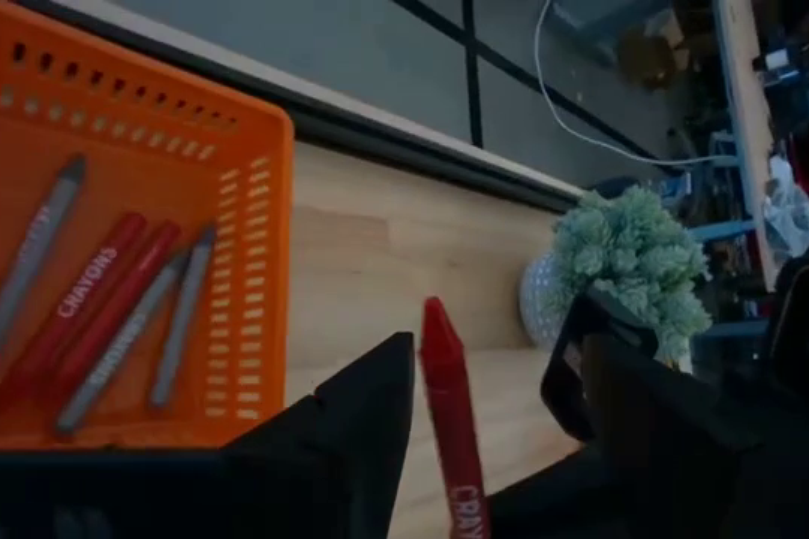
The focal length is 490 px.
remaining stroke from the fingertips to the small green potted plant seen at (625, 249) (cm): 23.9
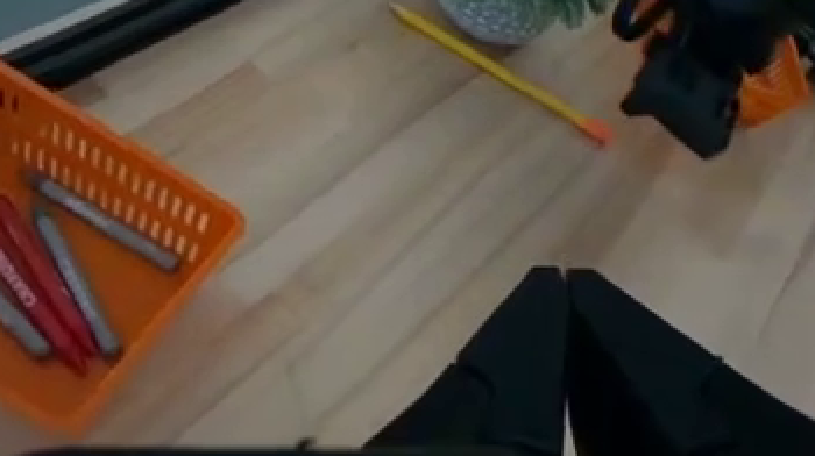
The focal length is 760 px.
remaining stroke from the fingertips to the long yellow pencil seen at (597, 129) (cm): 42.0
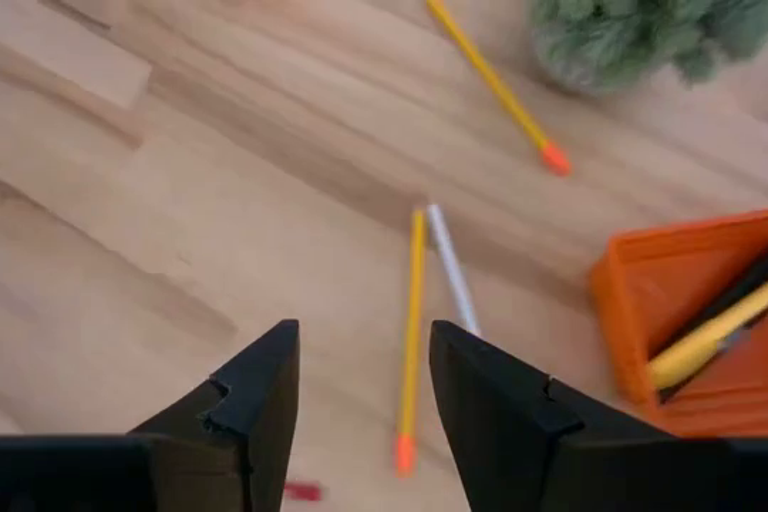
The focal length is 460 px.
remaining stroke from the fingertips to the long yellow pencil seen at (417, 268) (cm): 19.1
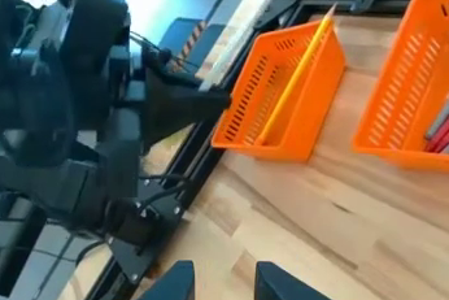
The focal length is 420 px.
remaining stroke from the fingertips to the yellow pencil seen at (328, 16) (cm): 36.6
